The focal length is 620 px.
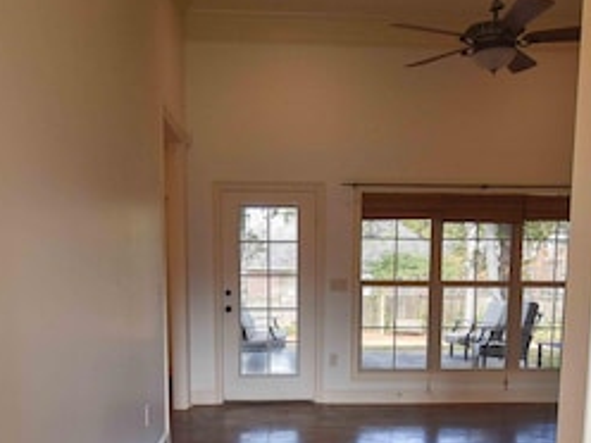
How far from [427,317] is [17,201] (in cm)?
455

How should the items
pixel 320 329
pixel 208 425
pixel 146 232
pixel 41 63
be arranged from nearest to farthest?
pixel 41 63 → pixel 146 232 → pixel 208 425 → pixel 320 329

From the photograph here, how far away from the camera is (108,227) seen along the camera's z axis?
9.12ft

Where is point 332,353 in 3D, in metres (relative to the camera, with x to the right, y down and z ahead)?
(0.34, 1.26, 5.63)

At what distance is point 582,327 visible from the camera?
1.16m

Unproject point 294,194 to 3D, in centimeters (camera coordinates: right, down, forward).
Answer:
(-2, -19, 562)

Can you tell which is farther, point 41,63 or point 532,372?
point 532,372

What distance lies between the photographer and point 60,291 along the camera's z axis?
6.89 ft

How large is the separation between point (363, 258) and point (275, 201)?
3.16 ft

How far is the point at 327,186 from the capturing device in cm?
565

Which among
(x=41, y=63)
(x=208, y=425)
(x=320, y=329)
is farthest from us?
(x=320, y=329)

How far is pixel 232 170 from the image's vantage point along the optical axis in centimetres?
556

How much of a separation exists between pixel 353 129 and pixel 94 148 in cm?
343

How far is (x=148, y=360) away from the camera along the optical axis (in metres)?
3.53

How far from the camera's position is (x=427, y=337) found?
5736mm

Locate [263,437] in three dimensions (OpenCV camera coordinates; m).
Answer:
(-0.25, 1.64, 4.45)

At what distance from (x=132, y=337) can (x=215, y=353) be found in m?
2.42

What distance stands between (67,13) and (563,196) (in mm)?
4751

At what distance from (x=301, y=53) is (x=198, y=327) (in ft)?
8.36

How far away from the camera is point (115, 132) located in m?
2.95

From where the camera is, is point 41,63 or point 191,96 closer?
point 41,63

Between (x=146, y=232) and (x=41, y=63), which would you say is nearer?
(x=41, y=63)

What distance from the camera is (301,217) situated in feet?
18.5
